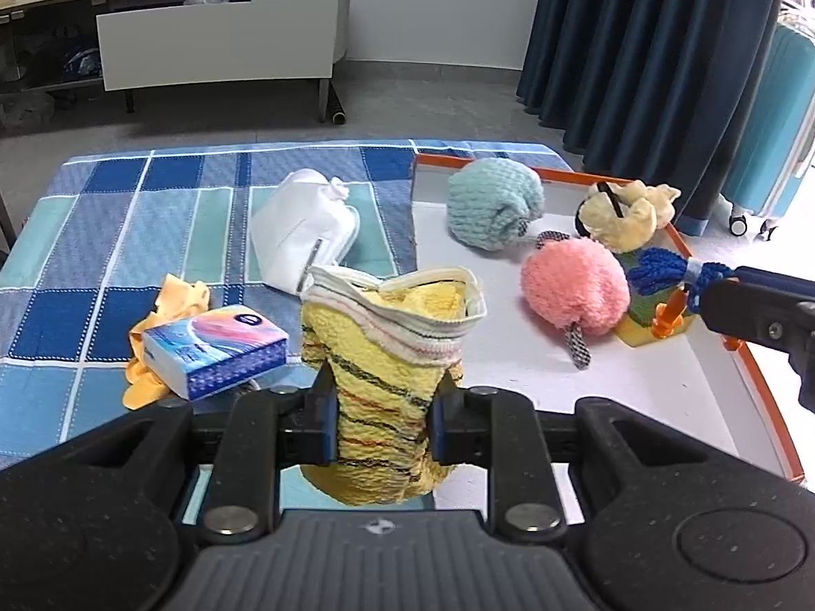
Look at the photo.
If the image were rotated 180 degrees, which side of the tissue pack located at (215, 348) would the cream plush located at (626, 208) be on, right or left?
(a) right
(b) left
b
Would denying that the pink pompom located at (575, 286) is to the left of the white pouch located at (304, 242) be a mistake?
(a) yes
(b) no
b
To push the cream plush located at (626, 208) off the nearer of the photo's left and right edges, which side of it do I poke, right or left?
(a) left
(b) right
a
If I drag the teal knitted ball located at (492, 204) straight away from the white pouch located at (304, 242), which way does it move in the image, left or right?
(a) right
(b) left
a
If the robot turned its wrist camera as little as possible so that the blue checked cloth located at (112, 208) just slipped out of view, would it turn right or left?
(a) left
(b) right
b
